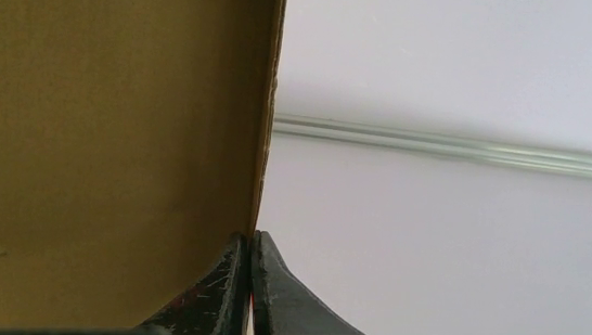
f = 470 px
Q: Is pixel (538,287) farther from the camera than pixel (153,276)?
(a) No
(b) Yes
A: b
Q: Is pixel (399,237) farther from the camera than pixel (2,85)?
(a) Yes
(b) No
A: a
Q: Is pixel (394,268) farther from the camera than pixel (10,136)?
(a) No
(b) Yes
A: b
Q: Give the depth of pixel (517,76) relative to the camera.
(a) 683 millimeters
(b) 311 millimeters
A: a
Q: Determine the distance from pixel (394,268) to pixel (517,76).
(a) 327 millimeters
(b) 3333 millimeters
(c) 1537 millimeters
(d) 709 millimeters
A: a
